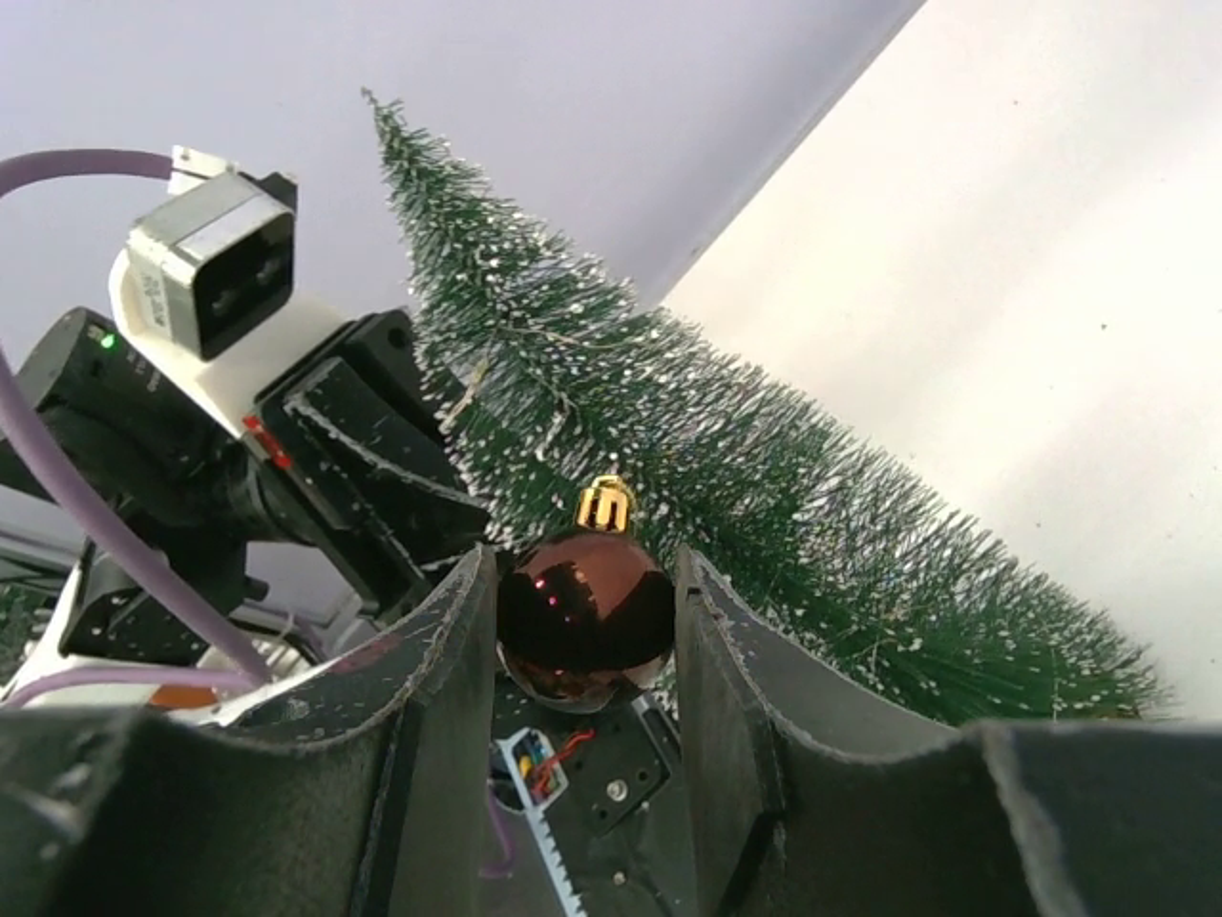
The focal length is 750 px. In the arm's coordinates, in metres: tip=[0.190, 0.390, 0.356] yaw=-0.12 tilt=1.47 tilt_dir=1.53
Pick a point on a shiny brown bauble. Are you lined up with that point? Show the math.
Shiny brown bauble: at (581, 608)
Going straight down, the gripper lands at: (592, 566)
Offset right in the image ≈ 0.002 m
Offset up in the image ≈ -0.012 m
Image right, in the arm's axes = (cos(yaw), sin(yaw)) = (cos(-0.12), sin(-0.12)) = (0.993, -0.120)
Image up, in the arm's axes = (-sin(yaw), cos(yaw)) = (0.120, 0.993)
Move = offset right * image right + offset up * image up = 0.002 * (0.993, -0.120) + (-0.012) * (0.120, 0.993) = (0.001, -0.012) m
New position = tip + move = (0.190, 0.390) + (0.001, -0.012) = (0.191, 0.378) m
Distance to move = sqrt(0.001^2 + (-0.012)^2) = 0.012 m
Lined up (within 0.02 m)? 0.012 < 0.02, so yes
